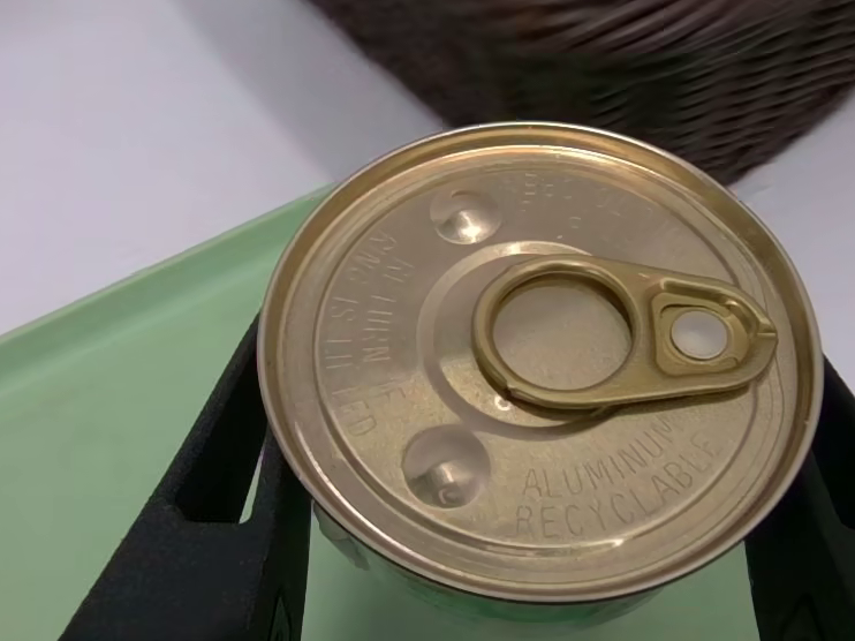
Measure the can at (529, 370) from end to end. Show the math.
Actual size ≈ 6.6 cm
Edges: (305, 486), (778, 243)
Size in pixels = √((778 − 305)² + (486 − 243)²) = 532 px
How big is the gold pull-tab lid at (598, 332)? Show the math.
Actual size ≈ 3.6 cm
Edges: (474, 332), (776, 332)
Size in pixels = 776 − 474 = 302 px
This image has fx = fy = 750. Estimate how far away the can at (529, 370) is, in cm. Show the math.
Depth = focal length × actual size ÷ size in pixels = 750 × 6.6 ÷ 532 = 9.3 cm
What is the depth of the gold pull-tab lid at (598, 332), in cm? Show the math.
Depth = focal length × actual size ÷ size in pixels = 750 × 3.6 ÷ 302 = 8.9 cm
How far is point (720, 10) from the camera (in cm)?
13.8
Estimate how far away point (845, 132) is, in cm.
26.5
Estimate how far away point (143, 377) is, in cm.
21.4
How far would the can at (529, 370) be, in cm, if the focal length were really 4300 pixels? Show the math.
Depth = focal length × actual size ÷ size in pixels = 4300 × 6.6 ÷ 532 = 53.3 cm
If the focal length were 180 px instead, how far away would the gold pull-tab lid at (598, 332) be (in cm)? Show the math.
Depth = focal length × actual size ÷ size in pixels = 180 × 3.6 ÷ 302 = 2.1 cm
